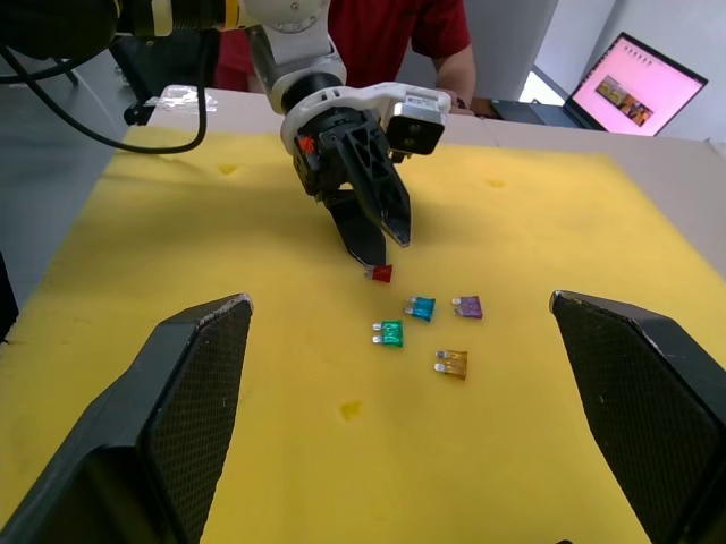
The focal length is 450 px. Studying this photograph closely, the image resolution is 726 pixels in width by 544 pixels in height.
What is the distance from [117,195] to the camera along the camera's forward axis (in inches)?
13.02

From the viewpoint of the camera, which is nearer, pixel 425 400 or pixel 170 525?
pixel 170 525

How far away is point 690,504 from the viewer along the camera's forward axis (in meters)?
0.063

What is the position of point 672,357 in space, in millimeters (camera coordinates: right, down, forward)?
(46, 13, 67)

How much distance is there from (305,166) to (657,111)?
1088 millimetres

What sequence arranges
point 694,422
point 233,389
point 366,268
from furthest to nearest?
point 366,268 → point 233,389 → point 694,422

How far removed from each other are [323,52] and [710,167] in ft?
1.849

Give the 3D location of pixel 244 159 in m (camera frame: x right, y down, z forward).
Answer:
(-0.106, -0.098, 0.389)

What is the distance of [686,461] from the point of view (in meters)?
0.063

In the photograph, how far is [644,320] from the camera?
0.075 m

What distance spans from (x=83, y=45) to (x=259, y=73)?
114mm

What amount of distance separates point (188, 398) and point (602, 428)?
0.074 meters

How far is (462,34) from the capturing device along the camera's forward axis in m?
0.917

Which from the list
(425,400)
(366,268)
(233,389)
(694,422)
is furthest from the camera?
(366,268)

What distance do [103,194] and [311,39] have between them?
18.9cm

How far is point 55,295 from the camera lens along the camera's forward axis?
260 mm

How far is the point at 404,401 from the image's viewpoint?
0.244 meters

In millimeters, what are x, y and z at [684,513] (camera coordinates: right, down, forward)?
(45, 34, 64)

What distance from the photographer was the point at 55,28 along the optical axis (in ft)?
0.752

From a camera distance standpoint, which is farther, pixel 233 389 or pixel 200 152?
pixel 200 152

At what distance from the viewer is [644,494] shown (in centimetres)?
7.2

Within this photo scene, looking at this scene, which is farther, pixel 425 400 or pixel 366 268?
pixel 366 268
